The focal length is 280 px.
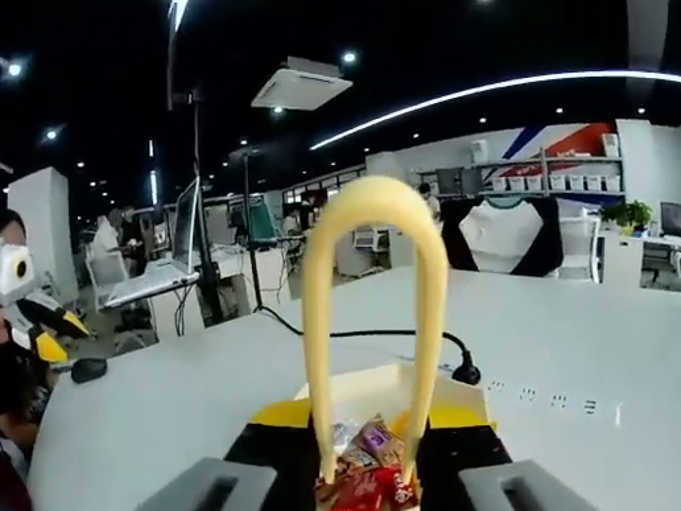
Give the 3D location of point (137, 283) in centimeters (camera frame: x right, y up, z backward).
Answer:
(-60.0, -6.7, -65.7)

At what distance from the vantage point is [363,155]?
5878 mm

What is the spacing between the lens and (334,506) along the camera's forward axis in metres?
0.12

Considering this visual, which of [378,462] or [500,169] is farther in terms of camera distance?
[500,169]

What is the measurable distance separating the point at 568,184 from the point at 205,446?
4.75 metres

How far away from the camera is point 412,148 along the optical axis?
5524 mm

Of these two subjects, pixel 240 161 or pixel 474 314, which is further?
pixel 240 161

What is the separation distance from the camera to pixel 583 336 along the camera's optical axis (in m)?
0.32

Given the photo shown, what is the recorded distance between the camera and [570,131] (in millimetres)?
3035

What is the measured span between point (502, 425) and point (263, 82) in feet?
11.05

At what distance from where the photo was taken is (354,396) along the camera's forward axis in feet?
0.95

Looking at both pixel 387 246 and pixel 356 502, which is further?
pixel 387 246

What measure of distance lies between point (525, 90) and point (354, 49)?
8.715 ft

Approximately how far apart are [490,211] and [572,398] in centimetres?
82.7

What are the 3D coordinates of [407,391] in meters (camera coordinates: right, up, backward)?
(0.075, -0.157, -0.288)

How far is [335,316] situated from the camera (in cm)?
60.0

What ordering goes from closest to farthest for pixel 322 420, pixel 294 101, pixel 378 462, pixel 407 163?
pixel 322 420 < pixel 378 462 < pixel 294 101 < pixel 407 163

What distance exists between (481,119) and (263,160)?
4.15m

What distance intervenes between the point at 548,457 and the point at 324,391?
244mm

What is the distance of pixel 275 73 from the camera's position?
7.635ft

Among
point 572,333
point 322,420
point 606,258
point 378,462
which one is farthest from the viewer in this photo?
point 606,258

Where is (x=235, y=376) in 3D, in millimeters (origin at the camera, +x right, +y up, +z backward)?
(-165, -181, -375)

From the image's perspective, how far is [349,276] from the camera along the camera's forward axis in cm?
419.6
